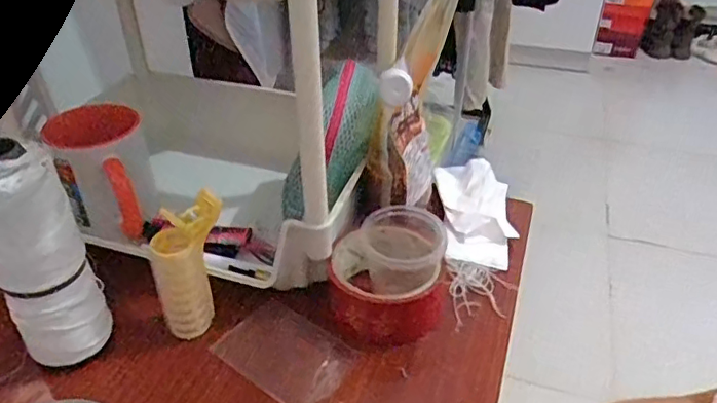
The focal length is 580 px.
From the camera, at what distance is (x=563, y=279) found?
6.487 ft

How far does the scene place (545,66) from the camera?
8.235ft

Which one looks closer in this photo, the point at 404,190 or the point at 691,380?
the point at 404,190

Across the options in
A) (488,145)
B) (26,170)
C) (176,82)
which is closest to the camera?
(26,170)

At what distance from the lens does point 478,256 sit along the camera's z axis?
512 millimetres

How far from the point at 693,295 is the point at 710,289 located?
0.047 meters

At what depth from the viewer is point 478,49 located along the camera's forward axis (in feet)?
4.950

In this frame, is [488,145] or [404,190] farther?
[488,145]

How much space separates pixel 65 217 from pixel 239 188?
0.281 m

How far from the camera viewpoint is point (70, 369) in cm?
41.2

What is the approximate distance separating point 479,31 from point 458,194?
993 millimetres

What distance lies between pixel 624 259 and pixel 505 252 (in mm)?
1320

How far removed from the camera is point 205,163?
0.636 meters

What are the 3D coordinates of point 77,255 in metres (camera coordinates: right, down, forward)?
(-0.182, 0.035, 0.378)

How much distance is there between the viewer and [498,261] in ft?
1.664

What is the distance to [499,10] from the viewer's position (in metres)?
1.420

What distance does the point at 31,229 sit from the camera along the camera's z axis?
345 millimetres

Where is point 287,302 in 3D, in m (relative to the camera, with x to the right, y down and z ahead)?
(-0.057, 0.081, 0.468)

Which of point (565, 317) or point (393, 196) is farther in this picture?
point (565, 317)

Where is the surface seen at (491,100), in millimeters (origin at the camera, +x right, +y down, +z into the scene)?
(497, -378, 2180)

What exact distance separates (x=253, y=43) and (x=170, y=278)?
12.08 inches

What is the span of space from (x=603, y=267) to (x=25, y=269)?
1623 millimetres

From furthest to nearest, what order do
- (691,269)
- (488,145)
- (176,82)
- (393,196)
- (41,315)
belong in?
(488,145), (691,269), (176,82), (393,196), (41,315)
